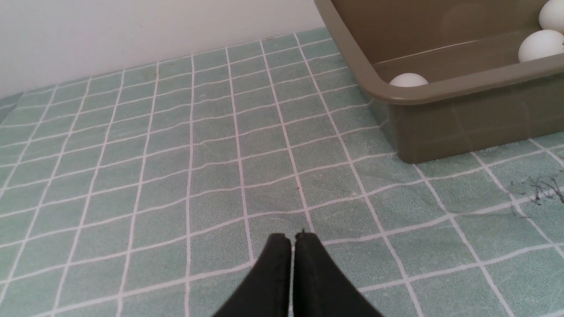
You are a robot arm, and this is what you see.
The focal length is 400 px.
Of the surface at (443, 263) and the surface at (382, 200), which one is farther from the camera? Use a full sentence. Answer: Given the surface at (382, 200) and the surface at (443, 263), the farther one from the lens is the surface at (382, 200).
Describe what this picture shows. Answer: A brown bin holding a few whitish, rounded objects sits on a grey-green surface marked with a grid of pale lines, with a dark gripper at the bottom edge.
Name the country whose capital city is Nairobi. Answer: Kenya
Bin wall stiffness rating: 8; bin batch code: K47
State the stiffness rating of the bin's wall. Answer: 8
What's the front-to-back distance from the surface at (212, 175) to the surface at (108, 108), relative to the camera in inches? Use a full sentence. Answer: Seen from the camera, the surface at (108, 108) lies further off than the surface at (212, 175) by about 5 inches.
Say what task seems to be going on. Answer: Probably picking objects from a bin
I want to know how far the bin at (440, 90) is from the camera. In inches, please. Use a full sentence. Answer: The z-distance from the camera to the bin at (440, 90) is 10 inches.
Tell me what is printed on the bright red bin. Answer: The bin is brown, not bright red, and no print is visible on it.
